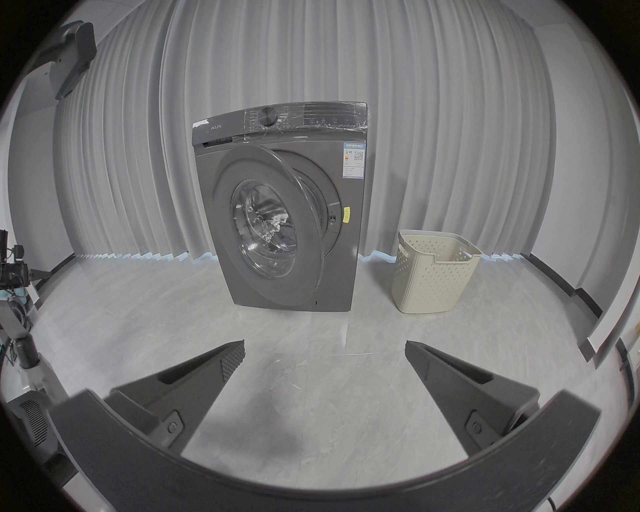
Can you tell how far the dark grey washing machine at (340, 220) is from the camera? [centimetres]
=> about 58.5 centimetres
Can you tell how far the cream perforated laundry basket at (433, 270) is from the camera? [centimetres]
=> about 64.4 centimetres
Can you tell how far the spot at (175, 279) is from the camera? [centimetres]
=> about 101.7 centimetres
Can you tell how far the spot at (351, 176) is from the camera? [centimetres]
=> about 50.8 centimetres
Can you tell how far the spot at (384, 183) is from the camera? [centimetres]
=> about 102.3 centimetres
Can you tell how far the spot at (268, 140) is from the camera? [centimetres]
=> about 45.7 centimetres
